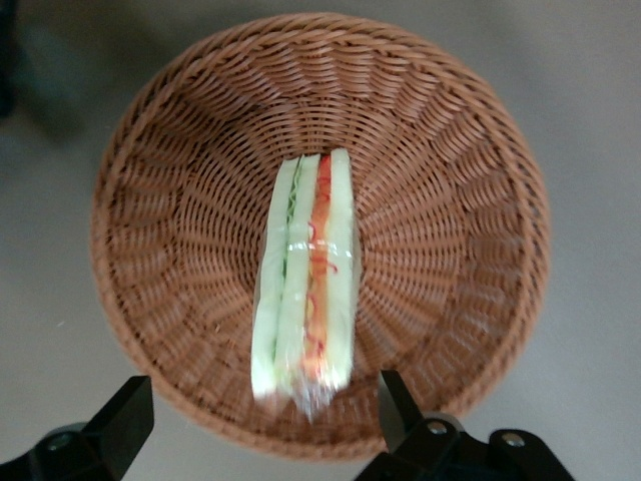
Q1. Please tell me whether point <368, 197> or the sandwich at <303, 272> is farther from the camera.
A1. Point <368, 197>

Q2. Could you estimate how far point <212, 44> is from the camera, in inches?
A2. About 9.1 in

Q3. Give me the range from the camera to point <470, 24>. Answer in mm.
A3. About 259 mm

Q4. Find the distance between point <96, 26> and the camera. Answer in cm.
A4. About 27.6 cm

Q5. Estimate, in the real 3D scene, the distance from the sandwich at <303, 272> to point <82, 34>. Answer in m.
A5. About 0.243 m

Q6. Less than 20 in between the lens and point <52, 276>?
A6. Yes

